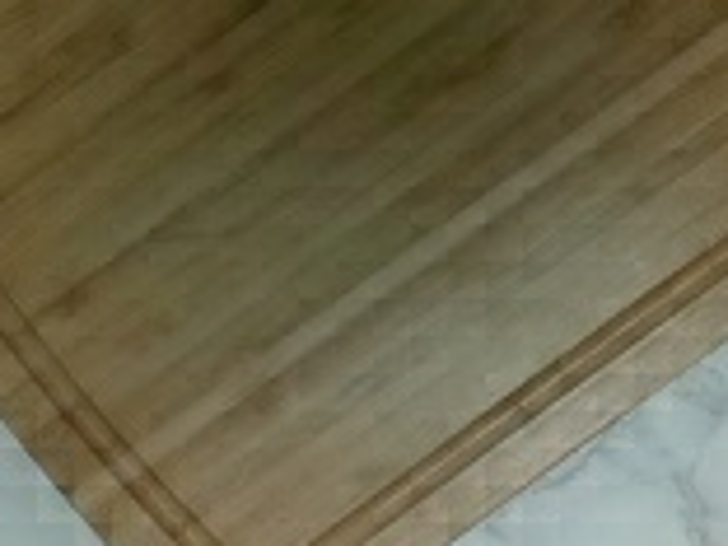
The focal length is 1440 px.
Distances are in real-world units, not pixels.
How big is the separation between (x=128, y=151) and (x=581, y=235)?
143 mm

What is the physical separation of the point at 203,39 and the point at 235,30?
0.035ft

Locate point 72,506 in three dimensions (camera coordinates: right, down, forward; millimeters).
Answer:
(-89, 71, 443)

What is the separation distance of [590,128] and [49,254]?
17.2 centimetres

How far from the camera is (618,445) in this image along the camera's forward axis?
447mm

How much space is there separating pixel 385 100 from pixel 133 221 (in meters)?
0.087

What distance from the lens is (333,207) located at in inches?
17.54

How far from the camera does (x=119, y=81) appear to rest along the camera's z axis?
1.481ft

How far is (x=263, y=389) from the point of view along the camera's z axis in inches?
17.42

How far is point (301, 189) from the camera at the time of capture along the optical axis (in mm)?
447

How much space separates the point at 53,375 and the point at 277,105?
10.9 cm

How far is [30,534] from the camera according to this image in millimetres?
459

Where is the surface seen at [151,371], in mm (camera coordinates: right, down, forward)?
(-65, 30, 444)

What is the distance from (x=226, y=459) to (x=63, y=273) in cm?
7.7

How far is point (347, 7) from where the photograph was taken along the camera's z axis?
0.449 metres

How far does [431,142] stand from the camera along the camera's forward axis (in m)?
0.445

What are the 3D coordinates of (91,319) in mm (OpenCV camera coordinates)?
(-84, 14, 446)

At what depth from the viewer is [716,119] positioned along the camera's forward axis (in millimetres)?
440
